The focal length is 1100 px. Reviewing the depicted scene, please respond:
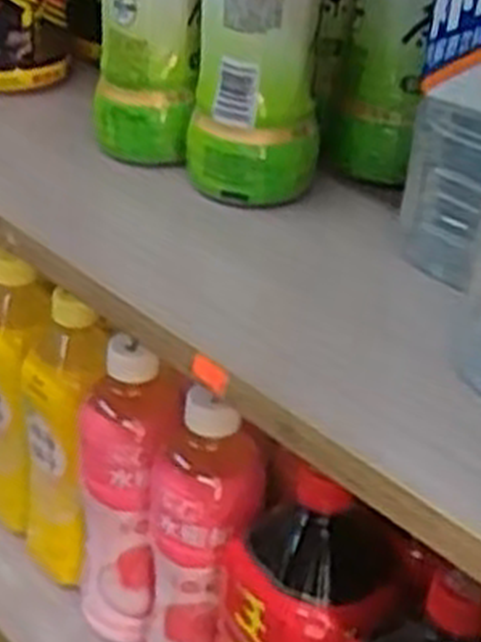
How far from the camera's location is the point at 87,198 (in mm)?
543

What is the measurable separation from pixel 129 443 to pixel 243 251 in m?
0.162

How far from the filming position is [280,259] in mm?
501

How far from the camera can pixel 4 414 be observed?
0.716 m

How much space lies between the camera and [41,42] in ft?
2.086

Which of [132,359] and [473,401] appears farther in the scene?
[132,359]

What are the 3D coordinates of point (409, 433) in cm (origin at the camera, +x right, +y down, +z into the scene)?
(5.9, 4.0, 39.8)

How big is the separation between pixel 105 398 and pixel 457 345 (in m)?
0.241

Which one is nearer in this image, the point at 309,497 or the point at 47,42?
the point at 309,497

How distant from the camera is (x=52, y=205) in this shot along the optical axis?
1.758ft

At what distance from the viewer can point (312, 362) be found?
1.413 ft

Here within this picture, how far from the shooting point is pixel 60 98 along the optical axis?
25.26 inches

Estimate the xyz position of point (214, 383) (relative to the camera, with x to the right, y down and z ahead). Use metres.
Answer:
(-0.010, 0.025, 0.434)

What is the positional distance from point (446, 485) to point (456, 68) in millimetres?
161

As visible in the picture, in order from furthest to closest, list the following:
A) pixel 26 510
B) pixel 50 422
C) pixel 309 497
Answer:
pixel 26 510 > pixel 50 422 > pixel 309 497

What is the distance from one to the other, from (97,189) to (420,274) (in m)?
0.167

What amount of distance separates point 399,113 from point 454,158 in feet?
0.270

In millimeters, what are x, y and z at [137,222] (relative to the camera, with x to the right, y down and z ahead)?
(-49, -47, 526)

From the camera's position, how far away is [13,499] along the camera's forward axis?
74.5cm

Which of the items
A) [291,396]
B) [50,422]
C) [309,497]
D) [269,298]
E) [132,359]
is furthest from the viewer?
[50,422]

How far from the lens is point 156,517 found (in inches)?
23.31

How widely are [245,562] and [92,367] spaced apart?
6.30 inches

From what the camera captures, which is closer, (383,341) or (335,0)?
(383,341)
